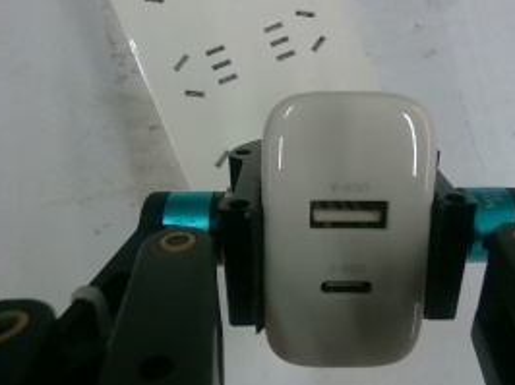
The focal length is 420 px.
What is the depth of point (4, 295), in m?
0.184
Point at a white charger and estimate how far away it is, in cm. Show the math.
Pixel: (349, 225)
Endpoints: (349, 93), (349, 364)
Size in the image = 364 - 93 = 271 px
Actual size: about 6.0 cm
Depth = focal length * actual size / size in the image = 420 * 6.0 / 271 = 9.3 cm
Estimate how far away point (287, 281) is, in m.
0.093
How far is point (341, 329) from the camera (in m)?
0.094
